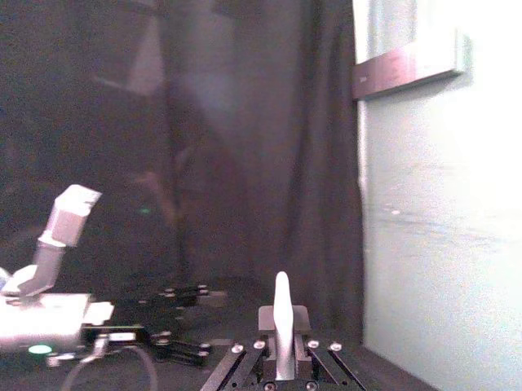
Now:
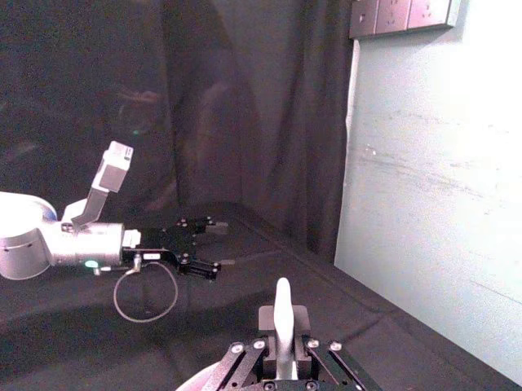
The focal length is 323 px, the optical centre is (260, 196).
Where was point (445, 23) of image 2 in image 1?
[452, 70]
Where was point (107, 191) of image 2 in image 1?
[61, 245]
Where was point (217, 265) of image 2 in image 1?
[207, 347]
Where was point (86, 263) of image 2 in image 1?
[33, 348]
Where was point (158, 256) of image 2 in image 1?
[131, 336]
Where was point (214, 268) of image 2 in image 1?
[203, 351]
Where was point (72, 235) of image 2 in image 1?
[18, 309]
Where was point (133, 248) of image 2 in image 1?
[97, 325]
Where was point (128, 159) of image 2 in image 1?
[89, 205]
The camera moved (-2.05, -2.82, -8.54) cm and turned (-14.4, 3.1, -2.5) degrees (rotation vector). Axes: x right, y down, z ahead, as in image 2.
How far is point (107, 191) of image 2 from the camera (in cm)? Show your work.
Same point in image 1: (61, 245)
Lens distortion: small
Without the rotation = (61, 245) rotated by (14.4, -3.1, 2.5) degrees = (36, 154)
Disparity in x = 36 - 107 = -71 px
Pixels from centre = 36 - 260 = -224 px
Depth = (focal length × move right - pixels from centre × move ahead) / disparity = (323 × (-2.05) - (-224) × (-8.54)) / (-71) = (-662.15 - 1912.96) / (-71) = -2575.11 / (-71) = 36.3 cm
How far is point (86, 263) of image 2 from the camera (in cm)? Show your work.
Same point in image 1: (33, 348)
Lens distortion: small
Without the rotation = (33, 348) rotated by (14.4, -3.1, 2.5) degrees = (21, 252)
Disparity in x = 21 - 86 = -65 px
Pixels from centre = 21 - 260 = -239 px
Depth = (focal length × move right - pixels from centre × move ahead) / disparity = (323 × (-2.05) - (-239) × (-8.54)) / (-65) = (-662.15 - 2041.06) / (-65) = -2703.21 / (-65) = 41.6 cm
